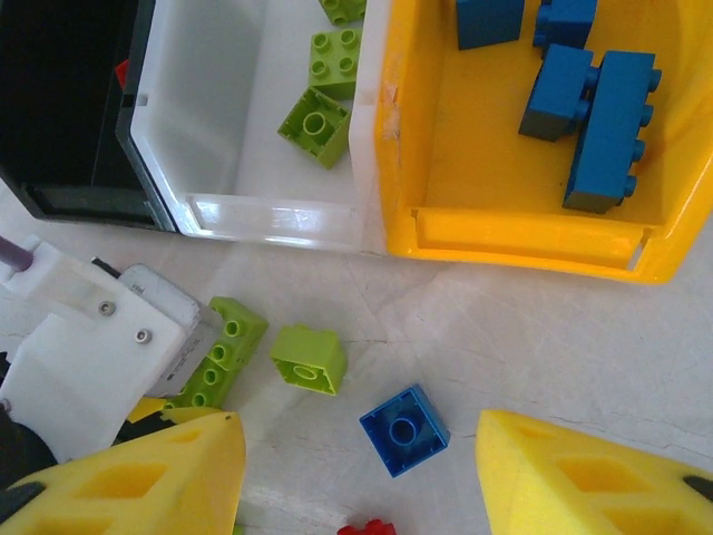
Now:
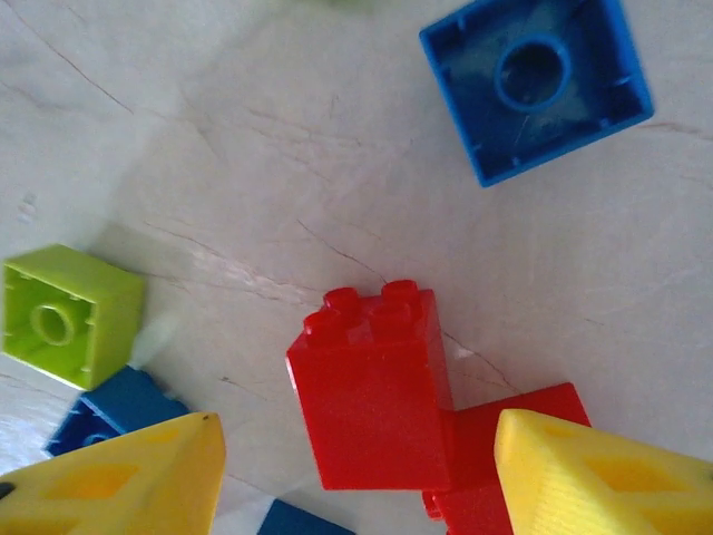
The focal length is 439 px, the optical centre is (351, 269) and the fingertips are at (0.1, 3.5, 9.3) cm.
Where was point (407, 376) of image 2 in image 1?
out of view
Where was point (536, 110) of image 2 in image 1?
[407, 445]
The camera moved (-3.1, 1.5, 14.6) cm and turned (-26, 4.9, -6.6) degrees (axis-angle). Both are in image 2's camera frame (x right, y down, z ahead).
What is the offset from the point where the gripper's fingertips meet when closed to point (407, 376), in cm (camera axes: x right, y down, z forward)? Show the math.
Same point in image 1: out of view, so can't triangulate
Depth ≈ 9.4 cm
Right of the camera = (x - centre x) · depth / focal length = (407 - 351) · 9.4 / 439 = 1.2 cm
Down from the camera = (y - centre y) · depth / focal length = (376 - 269) · 9.4 / 439 = 2.3 cm
Offset = (right, down, depth) - fingertips = (1.2, 2.3, 9.4) - (0.1, 3.5, 9.3) = (1.1, -1.2, 0.1) cm
Is that point where the fingertips would close? maybe
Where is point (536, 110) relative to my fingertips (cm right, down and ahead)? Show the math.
Same point in image 1: (407, 445)
Lens distortion: small
Corrected for the turn = (407, 445) rotated by (26, -4.9, 6.6) degrees = (358, 240)
Shift in x = 358 - 536 = -178 px
Pixels from centre = 358 - 351 = 7 px
Depth = (focal length · move right - pixels from centre · move ahead) / shift = (439 · (-3.1) - 7 · 14.6) / (-178) = (-1360.9 - 102.2) / (-178) = -1463.1 / (-178) = 8.2 cm
Right of the camera = (x - centre x) · depth / focal length = (536 - 351) · 8.2 / 439 = 3.5 cm
Down from the camera = (y - centre y) · depth / focal length = (110 - 269) · 8.2 / 439 = -3.0 cm
Offset = (right, down, depth) - fingertips = (3.5, -3.0, 8.2) - (0.1, 3.5, 9.3) = (3.4, -6.5, -1.1) cm
Is that point where the fingertips would close? no
